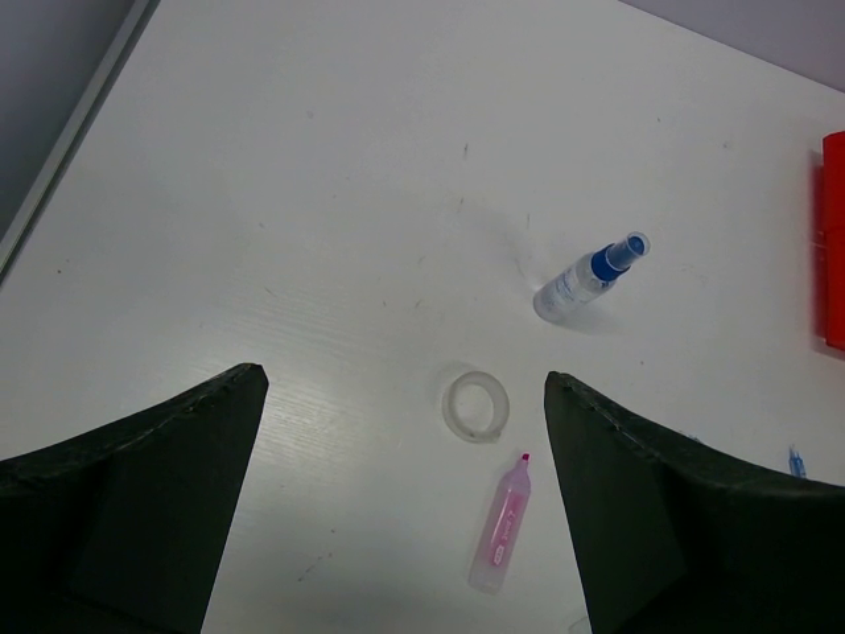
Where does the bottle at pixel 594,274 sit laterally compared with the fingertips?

125 mm right

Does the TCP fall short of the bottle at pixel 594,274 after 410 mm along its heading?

no

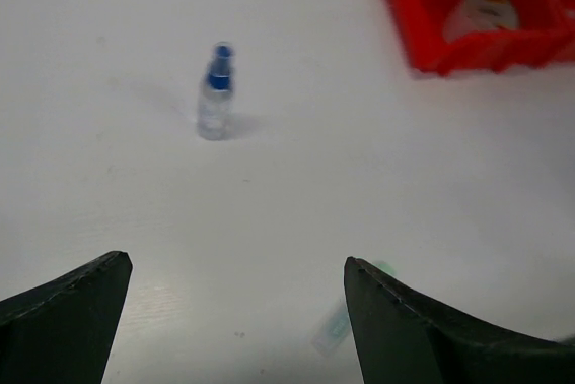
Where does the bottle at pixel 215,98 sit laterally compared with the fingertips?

28 mm left

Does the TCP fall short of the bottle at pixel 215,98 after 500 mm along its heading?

no

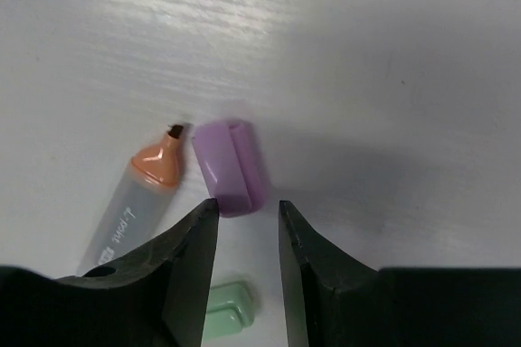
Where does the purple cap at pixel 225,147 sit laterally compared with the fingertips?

8 mm left

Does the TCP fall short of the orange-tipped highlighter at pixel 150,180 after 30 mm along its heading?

no

